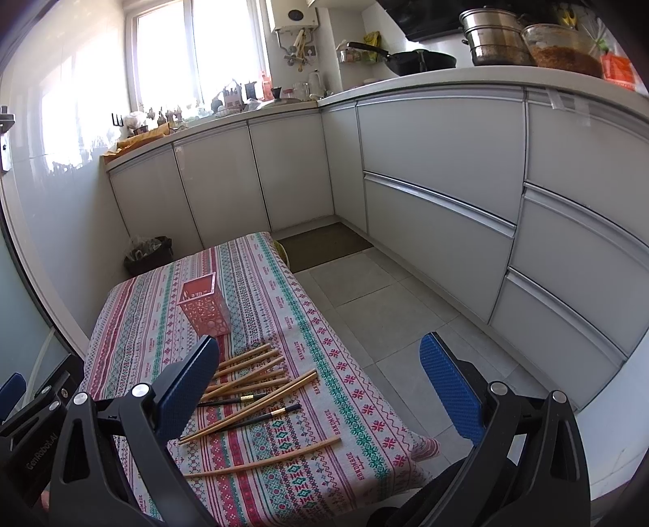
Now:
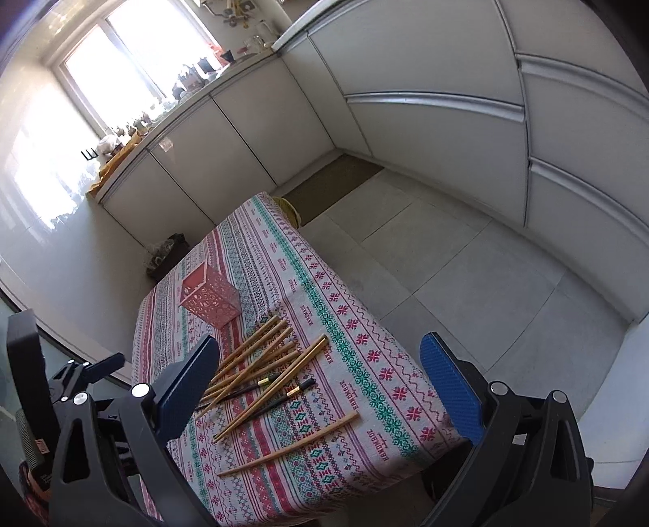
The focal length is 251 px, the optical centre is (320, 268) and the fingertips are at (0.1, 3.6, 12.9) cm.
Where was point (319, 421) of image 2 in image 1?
[300, 441]
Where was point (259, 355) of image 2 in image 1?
[245, 374]
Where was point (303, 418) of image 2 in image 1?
[284, 437]
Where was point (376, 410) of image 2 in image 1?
[356, 437]
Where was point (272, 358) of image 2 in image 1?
[258, 379]
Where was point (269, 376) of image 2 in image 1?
[254, 395]
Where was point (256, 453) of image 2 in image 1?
[227, 462]
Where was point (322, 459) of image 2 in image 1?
[300, 474]
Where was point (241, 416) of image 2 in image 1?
[216, 424]
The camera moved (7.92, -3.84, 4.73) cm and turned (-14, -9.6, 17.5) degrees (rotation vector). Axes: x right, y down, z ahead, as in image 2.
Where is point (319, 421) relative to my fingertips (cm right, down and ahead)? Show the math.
Match in image 1: (300, 441)
Lens distortion: too large to triangulate
Depth by eye ~ 25.2 cm
Right of the camera ~ -0.1 cm
Down from the camera ~ 17.8 cm
Offset = (right, down, depth) - fingertips = (-0.1, 17.8, 25.2) - (0.1, 3.6, 12.9) = (-0.2, 14.2, 12.3) cm
Between the fingers? no
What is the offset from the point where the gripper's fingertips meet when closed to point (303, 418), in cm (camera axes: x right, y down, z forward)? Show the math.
Match in image 1: (284, 437)
Lens distortion: too large to triangulate
Depth by eye ~ 26.4 cm
Right of the camera ~ -2.0 cm
Down from the camera ~ 18.2 cm
Offset = (right, down, depth) - fingertips = (-2.0, 18.2, 26.4) - (0.1, 3.6, 12.9) = (-2.1, 14.6, 13.5) cm
Between the fingers? no
